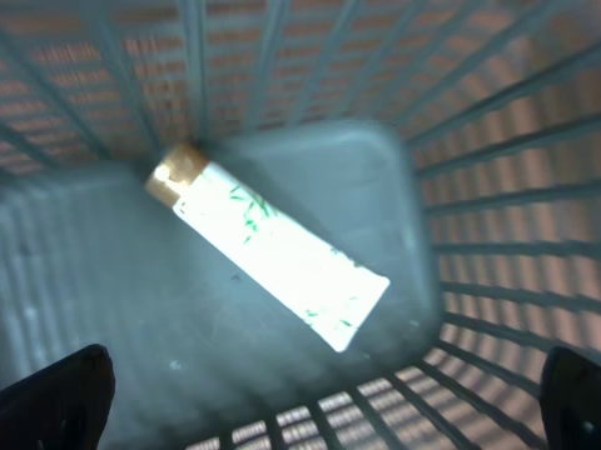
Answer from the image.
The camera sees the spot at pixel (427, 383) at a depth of 0.320 meters.
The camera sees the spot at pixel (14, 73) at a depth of 0.190 meters.
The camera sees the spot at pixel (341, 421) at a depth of 0.293 meters.
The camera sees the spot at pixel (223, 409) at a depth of 0.340 meters.
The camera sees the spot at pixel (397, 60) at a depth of 0.261 meters.
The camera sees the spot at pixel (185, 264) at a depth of 0.342 meters.
